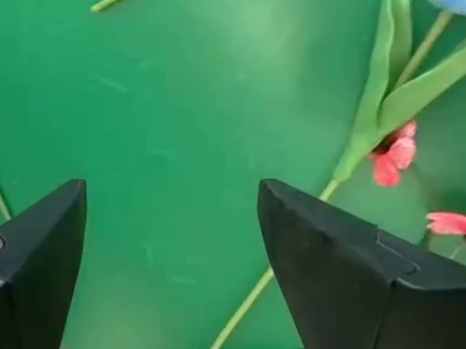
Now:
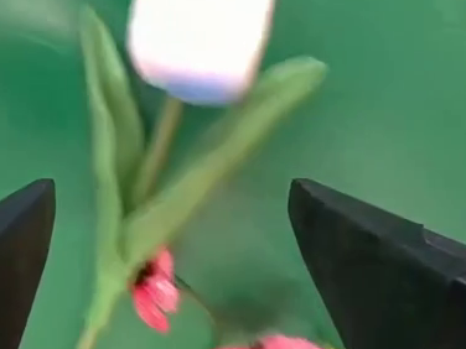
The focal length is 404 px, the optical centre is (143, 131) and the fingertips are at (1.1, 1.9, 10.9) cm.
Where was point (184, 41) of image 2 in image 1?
out of view
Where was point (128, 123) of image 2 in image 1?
[404, 33]
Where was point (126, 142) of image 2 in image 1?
[401, 45]
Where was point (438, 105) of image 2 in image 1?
out of view
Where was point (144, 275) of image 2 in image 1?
[387, 147]
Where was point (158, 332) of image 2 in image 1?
[388, 186]
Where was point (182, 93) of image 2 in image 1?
[457, 5]
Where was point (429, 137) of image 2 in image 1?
out of view
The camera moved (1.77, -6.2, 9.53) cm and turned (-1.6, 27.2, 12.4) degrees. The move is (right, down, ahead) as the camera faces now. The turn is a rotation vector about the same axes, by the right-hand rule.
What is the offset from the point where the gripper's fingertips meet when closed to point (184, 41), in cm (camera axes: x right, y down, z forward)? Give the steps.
In image 1: out of view, so can't triangulate
Depth by eye ≈ 9.4 cm
Right of the camera = (x - centre x) * depth / focal length = (184 - 143) * 9.4 / 404 = 1.0 cm
Down from the camera = (y - centre y) * depth / focal length = (41 - 131) * 9.4 / 404 = -2.1 cm
Offset = (right, down, depth) - fingertips = (1.0, -2.1, 9.4) - (1.1, 1.9, 10.9) = (-0.1, -4.0, -1.5) cm
Between the fingers? no
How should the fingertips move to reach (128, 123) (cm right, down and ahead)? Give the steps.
In image 1: (404, 33)
Lens distortion: small
With the camera's turn undone = (404, 33) rotated by (1.6, -27.2, -12.4) degrees = (162, 9)
Parallax in y = 9 - 123 = -114 px
Pixels from centre = 9 - 131 = -122 px
Depth = (focal length * move down - pixels from centre * move ahead) / parallax = (404 * (-6.2) - (-122) * 9.53) / (-114) = (-2504.8 - (-1162.66)) / (-114) = -1342.14 / (-114) = 11.8 cm
Right of the camera = (x - centre x) * depth / focal length = (128 - 143) * 11.8 / 404 = -0.4 cm
Down from the camera = (y - centre y) * depth / focal length = (123 - 131) * 11.8 / 404 = -0.2 cm
Offset = (right, down, depth) - fingertips = (-0.4, -0.2, 11.8) - (1.1, 1.9, 10.9) = (-1.5, -2.1, 0.9) cm
Between the fingers? no
